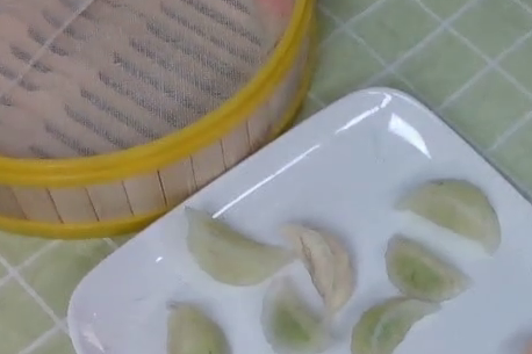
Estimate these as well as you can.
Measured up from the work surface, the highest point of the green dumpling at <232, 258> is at 33 millimetres.
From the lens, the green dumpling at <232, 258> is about 536 millimetres away.
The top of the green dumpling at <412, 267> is 18 millimetres above the work surface.
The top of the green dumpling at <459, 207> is 17 millimetres above the work surface.
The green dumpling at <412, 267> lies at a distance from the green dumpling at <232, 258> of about 93 millimetres.
